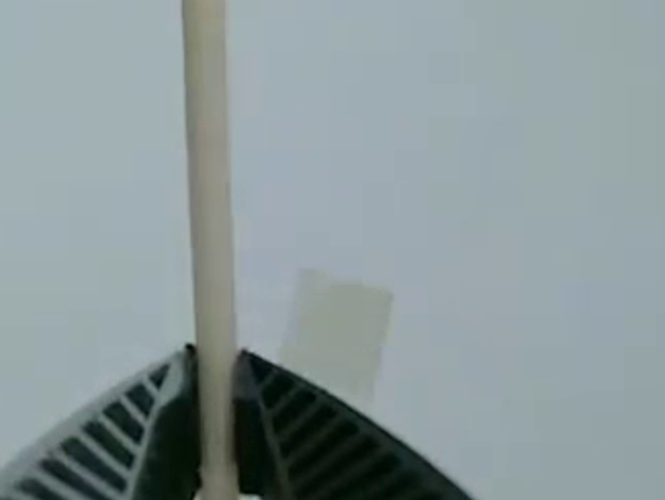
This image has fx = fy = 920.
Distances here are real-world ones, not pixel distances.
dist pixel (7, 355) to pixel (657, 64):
39.0 centimeters
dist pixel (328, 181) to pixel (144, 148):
9.9 centimeters
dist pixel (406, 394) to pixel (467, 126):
15.0 centimeters
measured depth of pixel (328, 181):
49.1 centimeters
